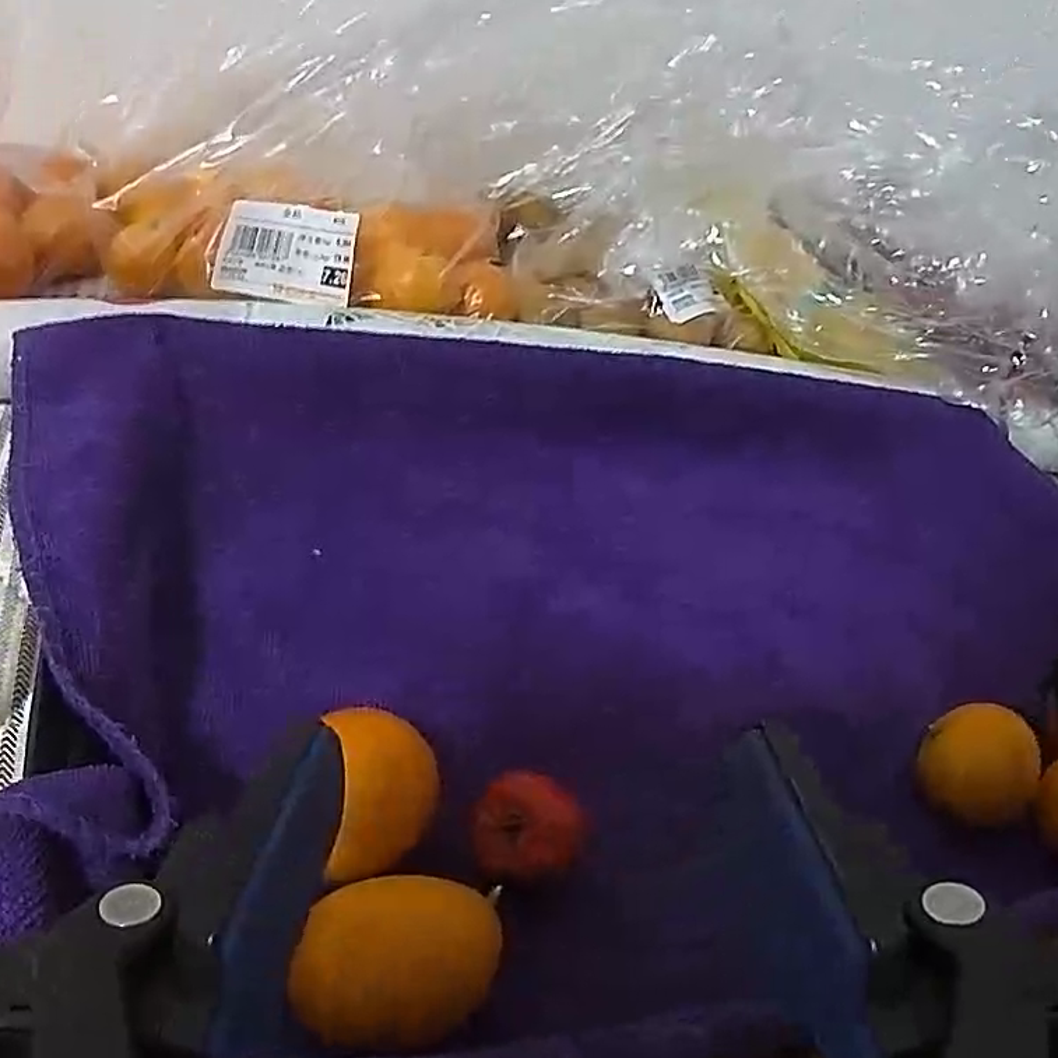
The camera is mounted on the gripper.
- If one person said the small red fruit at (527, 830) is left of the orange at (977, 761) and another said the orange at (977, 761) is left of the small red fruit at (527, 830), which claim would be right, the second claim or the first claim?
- The first claim.
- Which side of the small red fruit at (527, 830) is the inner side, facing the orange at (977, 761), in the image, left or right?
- Right.
